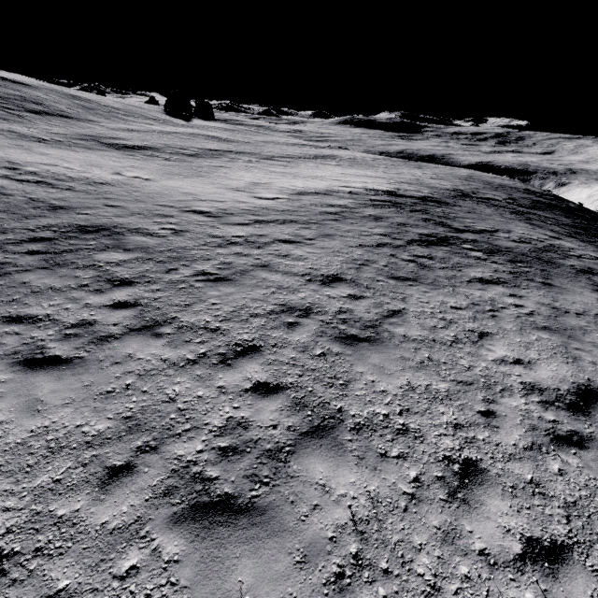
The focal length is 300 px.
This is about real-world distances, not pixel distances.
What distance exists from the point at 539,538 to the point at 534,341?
206 inches

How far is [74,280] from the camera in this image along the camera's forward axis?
24.8 feet

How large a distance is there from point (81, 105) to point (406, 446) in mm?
59750

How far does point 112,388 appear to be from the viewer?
4.91 metres

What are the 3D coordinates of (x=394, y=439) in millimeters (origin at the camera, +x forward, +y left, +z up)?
(4633, -1484, -2179)

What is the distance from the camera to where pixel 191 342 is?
604 cm

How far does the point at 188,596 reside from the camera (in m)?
2.92

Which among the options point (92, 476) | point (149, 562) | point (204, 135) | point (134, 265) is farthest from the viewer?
point (204, 135)

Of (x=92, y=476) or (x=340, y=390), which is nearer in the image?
(x=92, y=476)

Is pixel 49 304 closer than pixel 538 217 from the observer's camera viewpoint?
Yes

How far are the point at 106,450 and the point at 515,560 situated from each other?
17.1 ft

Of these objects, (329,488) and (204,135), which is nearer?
(329,488)

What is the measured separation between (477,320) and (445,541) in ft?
19.7

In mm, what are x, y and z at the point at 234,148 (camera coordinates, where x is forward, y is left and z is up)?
(36656, 7961, 18500)

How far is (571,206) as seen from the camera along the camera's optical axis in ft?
105

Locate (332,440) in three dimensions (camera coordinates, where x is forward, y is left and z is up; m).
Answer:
(4.50, -0.50, -2.13)

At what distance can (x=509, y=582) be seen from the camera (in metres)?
3.27

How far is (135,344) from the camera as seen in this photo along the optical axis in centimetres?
584

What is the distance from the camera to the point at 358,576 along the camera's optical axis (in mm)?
3180

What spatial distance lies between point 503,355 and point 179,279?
8.22m

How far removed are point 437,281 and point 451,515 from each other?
24.8 ft

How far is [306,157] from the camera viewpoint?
3662 centimetres

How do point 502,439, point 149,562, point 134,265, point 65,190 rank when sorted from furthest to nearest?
point 65,190
point 134,265
point 502,439
point 149,562
